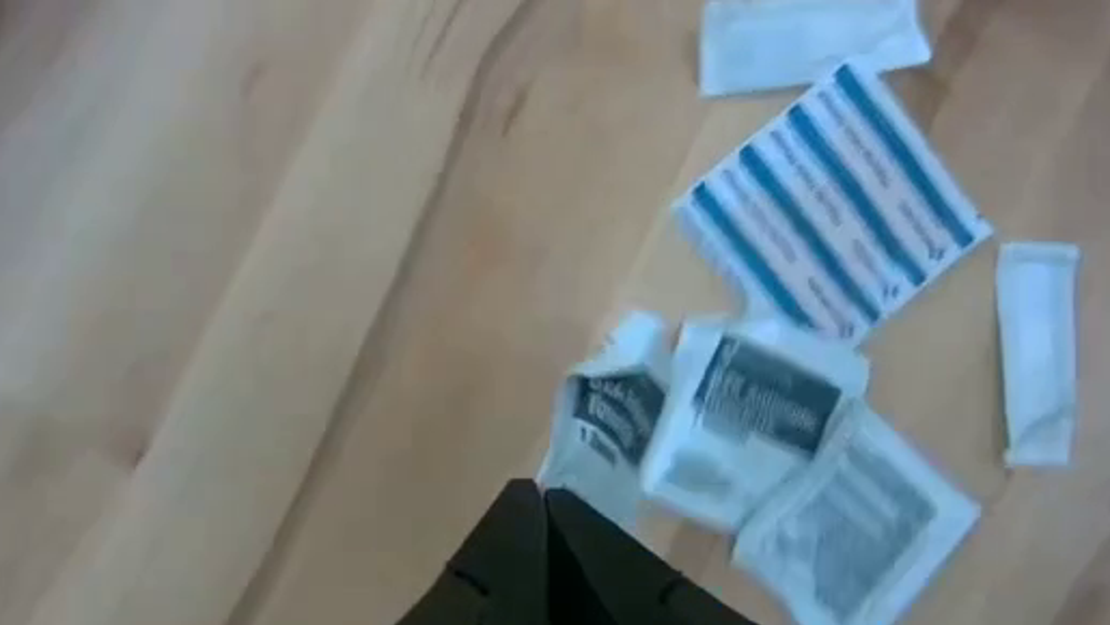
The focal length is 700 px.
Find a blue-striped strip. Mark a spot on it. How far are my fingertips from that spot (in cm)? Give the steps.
Where the fingertips would meet: pixel (551, 516), depth ≈ 11.0 cm
Blue-striped strip: pixel (837, 171), depth ≈ 18.1 cm
Forward = object depth − fingertip depth = 18.1 − 11.0 = 7.1 cm
Right of the fingertips ≈ 8.2 cm
Down from the fingertips ≈ -7.7 cm
Total distance = √(forward² + right² + down²) = √(7.1² + 8.2² + (-7.7)²) = 13.3 cm
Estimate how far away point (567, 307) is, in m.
0.18
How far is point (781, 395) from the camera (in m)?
0.18
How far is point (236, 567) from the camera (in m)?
0.18
